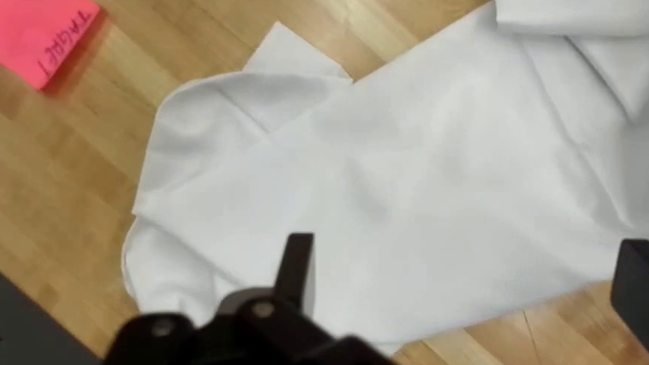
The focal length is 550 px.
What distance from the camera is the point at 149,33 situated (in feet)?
1.344

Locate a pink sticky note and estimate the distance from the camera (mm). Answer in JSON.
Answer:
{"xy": [34, 20], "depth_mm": 419}

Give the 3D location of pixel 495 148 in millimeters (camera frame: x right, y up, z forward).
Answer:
(116, 23, 366)

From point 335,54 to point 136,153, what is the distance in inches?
6.51

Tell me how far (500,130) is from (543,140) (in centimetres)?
3.0

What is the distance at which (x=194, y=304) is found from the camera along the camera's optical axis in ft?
1.339

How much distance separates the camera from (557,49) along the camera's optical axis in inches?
14.14

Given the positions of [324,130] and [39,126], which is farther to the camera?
[39,126]

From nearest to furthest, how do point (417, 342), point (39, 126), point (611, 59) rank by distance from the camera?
point (611, 59)
point (417, 342)
point (39, 126)

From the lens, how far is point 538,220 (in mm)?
351

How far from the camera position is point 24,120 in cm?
43.3

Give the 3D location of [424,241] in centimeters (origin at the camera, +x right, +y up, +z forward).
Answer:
(6.7, -4.0, 36.2)

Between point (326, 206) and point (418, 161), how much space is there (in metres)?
0.070

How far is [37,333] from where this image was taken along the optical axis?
1.445 metres

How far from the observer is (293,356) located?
95mm

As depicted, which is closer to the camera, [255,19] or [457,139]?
[457,139]

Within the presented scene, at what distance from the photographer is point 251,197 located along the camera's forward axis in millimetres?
386

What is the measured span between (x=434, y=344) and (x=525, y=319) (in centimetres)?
6.8
